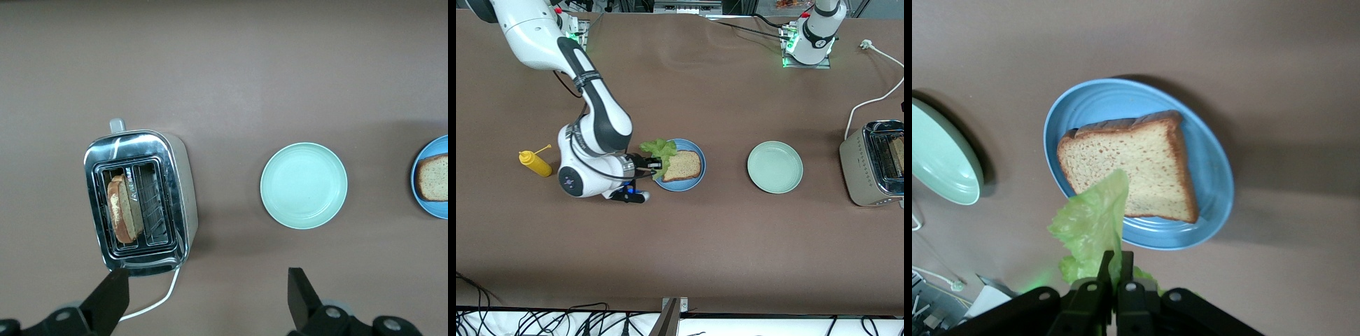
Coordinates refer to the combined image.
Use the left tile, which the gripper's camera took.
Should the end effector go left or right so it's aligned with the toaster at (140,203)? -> left
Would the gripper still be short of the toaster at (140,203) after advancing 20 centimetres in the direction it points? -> yep
